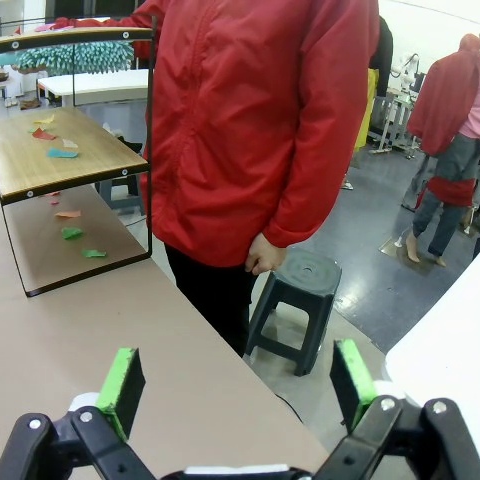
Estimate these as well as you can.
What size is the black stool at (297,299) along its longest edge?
Best guess, 16.7 in.
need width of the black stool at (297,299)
It's about 10.7 in across.
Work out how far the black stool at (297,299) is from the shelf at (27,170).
~40.6 in
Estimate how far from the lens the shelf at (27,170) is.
It's roughly 17.0 in from the lens.
